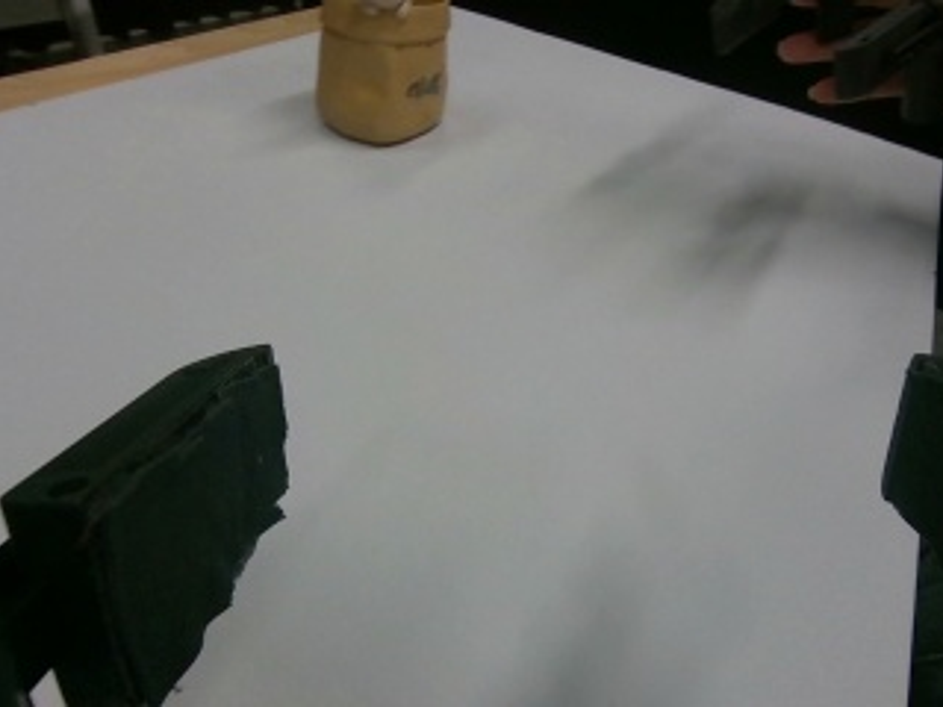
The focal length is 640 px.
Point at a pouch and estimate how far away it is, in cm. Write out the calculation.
Location: (381, 81)
Opposite edges: (319, 73), (446, 73)
Apparent span = 446 − 319 = 127 px
Actual span ≈ 7.6 cm
Depth = focal length × actual span / apparent span = 640 × 7.6 / 127 = 38.3 cm
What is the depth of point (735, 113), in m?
0.529
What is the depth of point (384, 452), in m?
0.222
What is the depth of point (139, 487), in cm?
6.0
